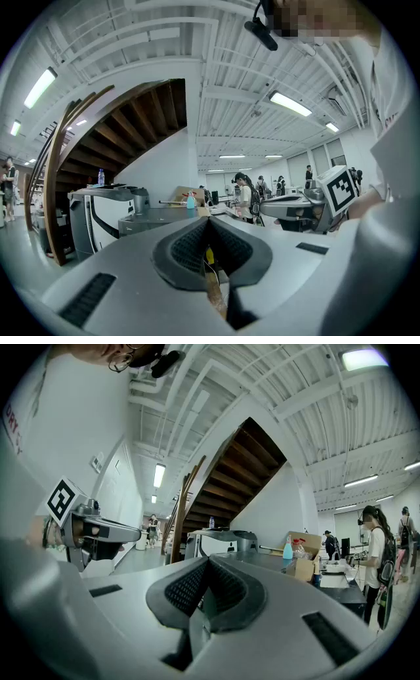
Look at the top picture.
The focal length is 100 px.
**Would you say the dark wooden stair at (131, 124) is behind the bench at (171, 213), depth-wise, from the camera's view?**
yep

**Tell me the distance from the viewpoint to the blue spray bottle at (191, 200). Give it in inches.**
39.9

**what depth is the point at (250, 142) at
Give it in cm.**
369.4

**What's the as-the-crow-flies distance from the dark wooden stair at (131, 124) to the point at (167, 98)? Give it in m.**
0.723

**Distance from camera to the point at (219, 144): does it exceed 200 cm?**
yep

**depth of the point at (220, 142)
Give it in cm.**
330.4

